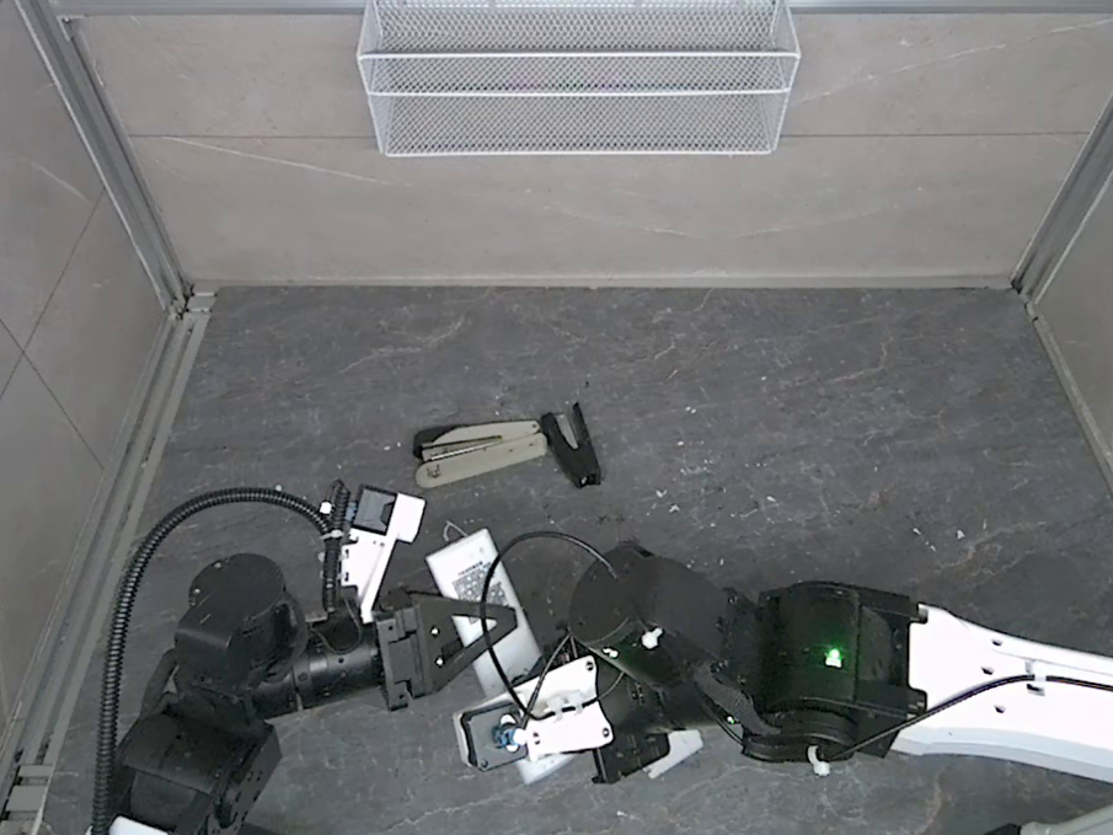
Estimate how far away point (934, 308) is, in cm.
121.5
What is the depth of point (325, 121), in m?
1.069
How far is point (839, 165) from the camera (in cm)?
113.0
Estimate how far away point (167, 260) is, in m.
1.205
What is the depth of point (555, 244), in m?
1.215
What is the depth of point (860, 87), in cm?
103.6
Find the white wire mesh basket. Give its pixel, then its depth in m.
(701, 81), 0.899 m
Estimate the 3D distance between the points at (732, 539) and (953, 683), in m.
0.550
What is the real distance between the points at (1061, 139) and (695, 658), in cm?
93.4
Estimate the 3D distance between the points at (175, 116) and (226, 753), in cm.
79.1
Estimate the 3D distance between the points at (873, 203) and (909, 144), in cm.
9.1
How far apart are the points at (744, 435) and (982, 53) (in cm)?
50.7
